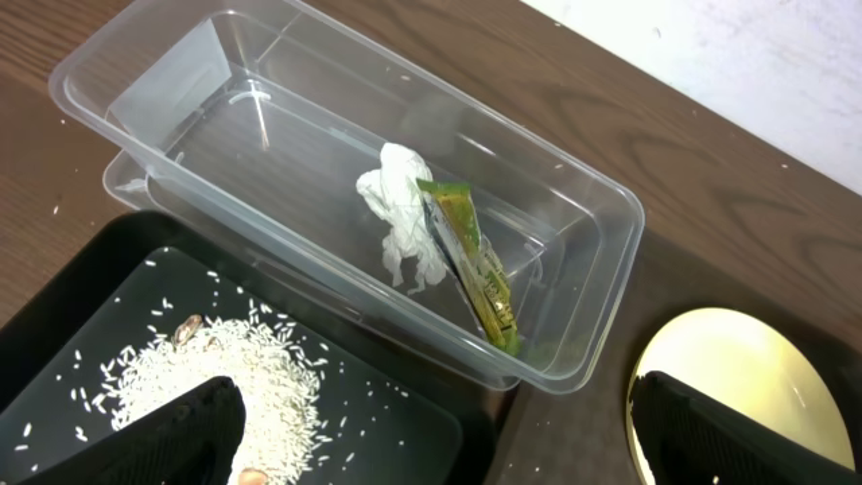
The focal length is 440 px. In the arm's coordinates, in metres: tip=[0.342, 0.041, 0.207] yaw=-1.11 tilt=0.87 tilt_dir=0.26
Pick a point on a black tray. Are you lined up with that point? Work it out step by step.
Black tray: at (391, 431)
Spot straight below the gripper: (356, 413)
Gap right in the image ≈ 0.023 m
Gap up in the image ≈ -0.010 m
Image right, in the arm's axes = (cos(yaw), sin(yaw)) = (cos(-1.11), sin(-1.11)) = (0.445, -0.896)
Image up, in the arm's axes = (-sin(yaw), cos(yaw)) = (0.896, 0.445)
Move = gap right × image right + gap up × image up = 0.023 × (0.445, -0.896) + (-0.010) × (0.896, 0.445) = (0.001, -0.025) m
New position = tip + move = (0.342, 0.041) + (0.001, -0.025) = (0.343, 0.016) m
Length of the move = √(0.001² + (-0.025)²) = 0.025 m
Lined up (within 0.02 m)? 0.025 ≥ 0.02, so no
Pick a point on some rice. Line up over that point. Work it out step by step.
Rice: at (216, 364)
Spot straight below the gripper: (356, 413)
Gap right in the image ≈ -0.093 m
Gap up in the image ≈ 0.028 m
Image right, in the arm's axes = (cos(yaw), sin(yaw)) = (cos(-1.11), sin(-1.11)) = (0.445, -0.896)
Image up, in the arm's axes = (-sin(yaw), cos(yaw)) = (0.896, 0.445)
Move = gap right × image right + gap up × image up = -0.093 × (0.445, -0.896) + 0.028 × (0.896, 0.445) = (-0.016, 0.096) m
New position = tip + move = (0.342, 0.041) + (-0.016, 0.096) = (0.326, 0.137) m
Length of the move = √((-0.016)² + 0.096²) = 0.097 m
Lined up before the move (within 0.02 m)? 0.097 ≥ 0.02, so no
